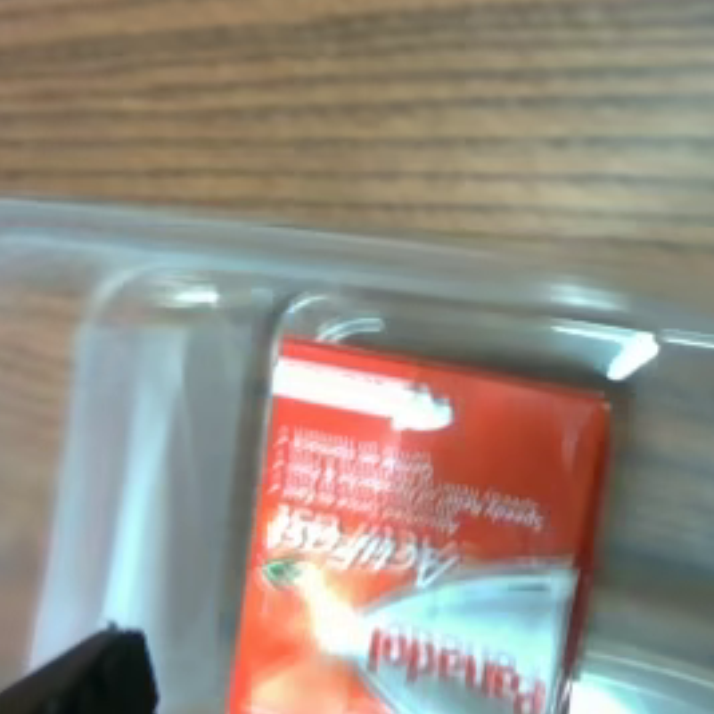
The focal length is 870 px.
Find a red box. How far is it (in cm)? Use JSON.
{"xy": [431, 461], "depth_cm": 17.3}
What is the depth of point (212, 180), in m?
0.221
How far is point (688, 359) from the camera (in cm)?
19.3
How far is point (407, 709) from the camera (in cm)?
17.7
